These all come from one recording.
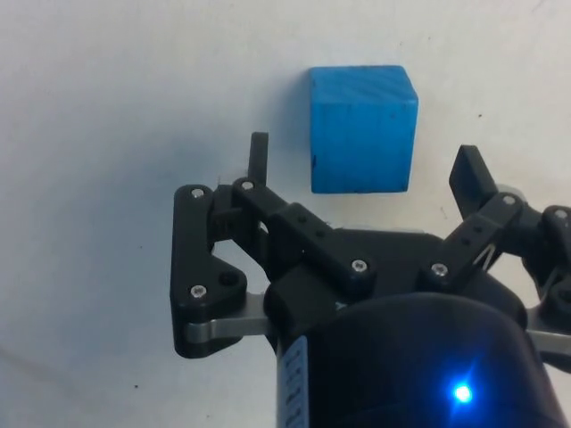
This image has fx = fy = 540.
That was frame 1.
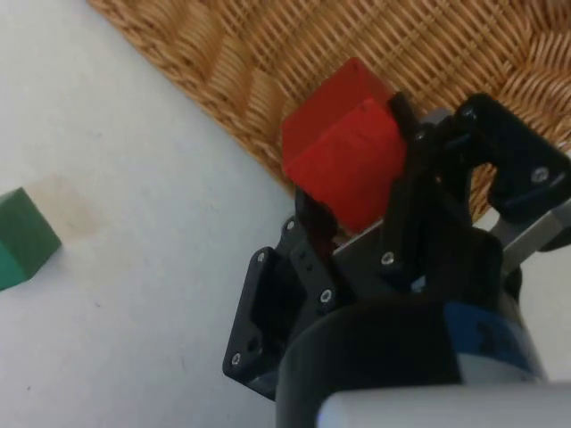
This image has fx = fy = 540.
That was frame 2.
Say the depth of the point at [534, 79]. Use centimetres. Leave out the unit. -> 31.0
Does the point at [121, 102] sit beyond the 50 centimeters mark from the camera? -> No.
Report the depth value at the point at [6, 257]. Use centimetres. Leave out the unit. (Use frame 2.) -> 34.6
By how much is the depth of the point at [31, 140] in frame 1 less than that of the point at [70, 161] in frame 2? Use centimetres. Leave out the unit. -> 5.1
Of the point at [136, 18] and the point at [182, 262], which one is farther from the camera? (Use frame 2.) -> point at [182, 262]
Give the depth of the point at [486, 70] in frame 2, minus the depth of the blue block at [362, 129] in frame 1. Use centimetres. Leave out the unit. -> 6.2
